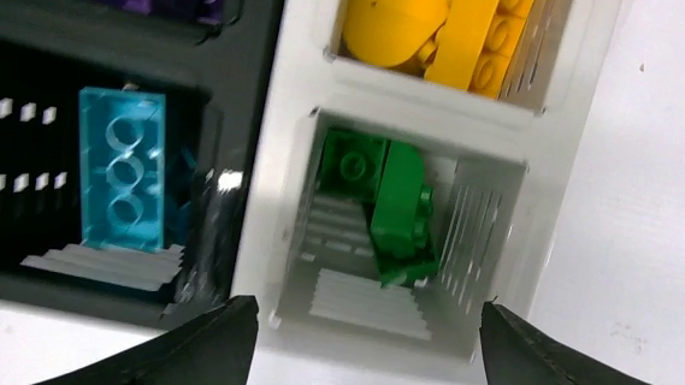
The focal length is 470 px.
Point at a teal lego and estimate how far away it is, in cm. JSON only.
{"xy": [123, 169], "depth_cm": 19.2}
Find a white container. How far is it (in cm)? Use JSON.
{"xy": [433, 102], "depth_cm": 15.5}
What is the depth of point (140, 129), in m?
0.189
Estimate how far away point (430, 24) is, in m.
0.197
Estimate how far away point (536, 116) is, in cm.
15.9
